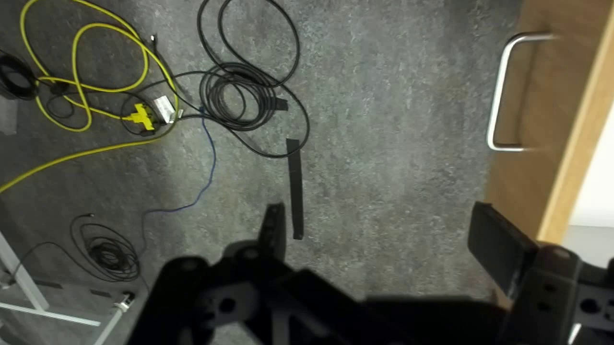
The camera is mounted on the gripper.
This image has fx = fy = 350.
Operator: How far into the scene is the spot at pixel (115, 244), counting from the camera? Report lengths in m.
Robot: roughly 1.781 m
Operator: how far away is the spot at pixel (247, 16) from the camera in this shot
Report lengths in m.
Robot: roughly 1.054 m
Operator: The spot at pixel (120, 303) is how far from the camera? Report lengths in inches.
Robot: roughly 77.0 in
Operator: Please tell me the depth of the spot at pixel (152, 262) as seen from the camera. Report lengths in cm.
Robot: roughly 180.5 cm
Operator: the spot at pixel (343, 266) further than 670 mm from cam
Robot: yes
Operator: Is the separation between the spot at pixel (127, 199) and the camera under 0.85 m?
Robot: no
